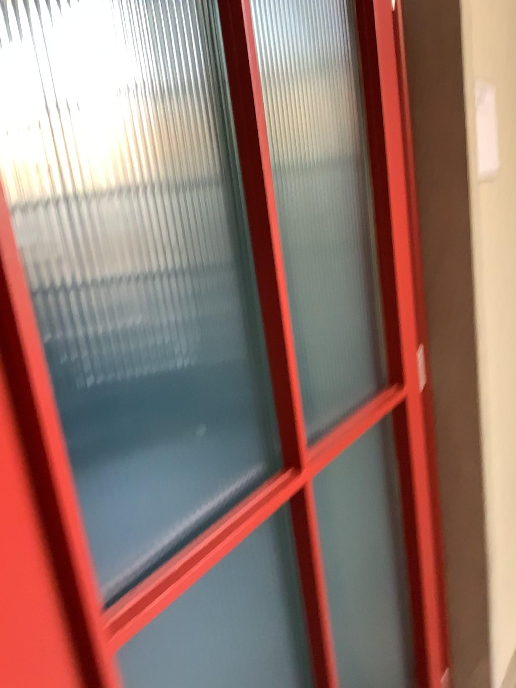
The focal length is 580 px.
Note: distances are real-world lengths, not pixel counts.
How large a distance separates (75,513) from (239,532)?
0.27m

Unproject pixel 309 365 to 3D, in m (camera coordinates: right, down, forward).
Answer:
(0.12, 0.05, 1.34)

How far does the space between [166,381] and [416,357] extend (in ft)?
2.29

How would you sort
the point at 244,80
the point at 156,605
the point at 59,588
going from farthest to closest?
the point at 244,80, the point at 156,605, the point at 59,588

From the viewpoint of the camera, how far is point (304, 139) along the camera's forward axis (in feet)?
4.37

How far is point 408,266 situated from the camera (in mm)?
1207

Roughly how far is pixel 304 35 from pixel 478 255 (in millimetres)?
700

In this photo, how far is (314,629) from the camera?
36.9 inches

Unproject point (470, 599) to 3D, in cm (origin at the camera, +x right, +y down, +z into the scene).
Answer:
(54, 65, 146)

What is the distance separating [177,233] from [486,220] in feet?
3.52

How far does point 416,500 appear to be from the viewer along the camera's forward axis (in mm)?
1260

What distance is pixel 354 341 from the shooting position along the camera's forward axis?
140cm

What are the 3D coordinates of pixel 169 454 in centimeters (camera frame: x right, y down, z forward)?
(-11, 14, 71)

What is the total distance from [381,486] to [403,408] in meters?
0.22

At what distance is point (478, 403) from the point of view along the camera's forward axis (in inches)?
53.1

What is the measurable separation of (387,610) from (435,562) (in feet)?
0.69

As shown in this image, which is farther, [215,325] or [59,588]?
[215,325]

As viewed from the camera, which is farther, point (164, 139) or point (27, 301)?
point (164, 139)

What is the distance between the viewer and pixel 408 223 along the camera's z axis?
48.6 inches

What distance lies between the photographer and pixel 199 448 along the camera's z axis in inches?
29.7

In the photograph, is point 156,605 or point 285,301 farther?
point 285,301

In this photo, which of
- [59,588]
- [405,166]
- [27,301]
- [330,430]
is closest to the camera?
[27,301]

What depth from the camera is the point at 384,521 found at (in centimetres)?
131
